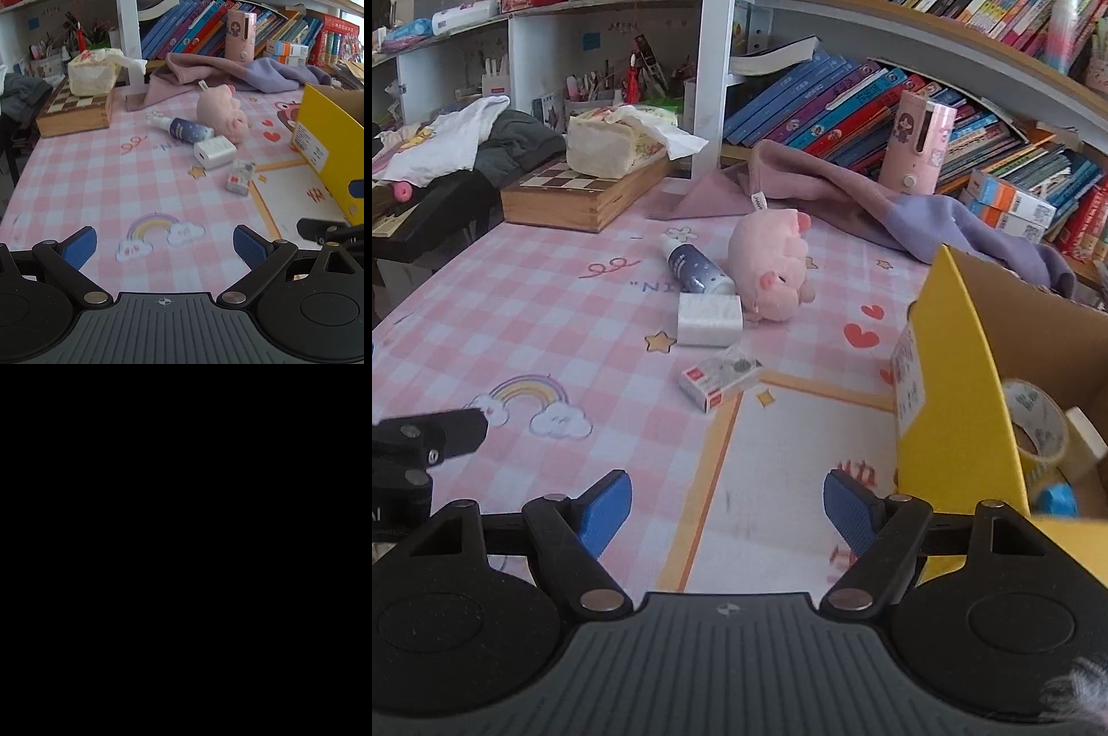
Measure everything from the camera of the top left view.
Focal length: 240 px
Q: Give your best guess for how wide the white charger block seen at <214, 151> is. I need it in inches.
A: 2.4
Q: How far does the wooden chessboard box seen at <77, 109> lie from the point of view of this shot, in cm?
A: 40.8
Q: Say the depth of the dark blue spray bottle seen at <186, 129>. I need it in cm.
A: 37.2
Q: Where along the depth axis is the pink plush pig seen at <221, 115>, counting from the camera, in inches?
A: 14.1
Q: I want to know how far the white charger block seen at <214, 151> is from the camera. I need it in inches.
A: 13.0
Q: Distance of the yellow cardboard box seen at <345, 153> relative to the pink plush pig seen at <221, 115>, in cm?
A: 20.1
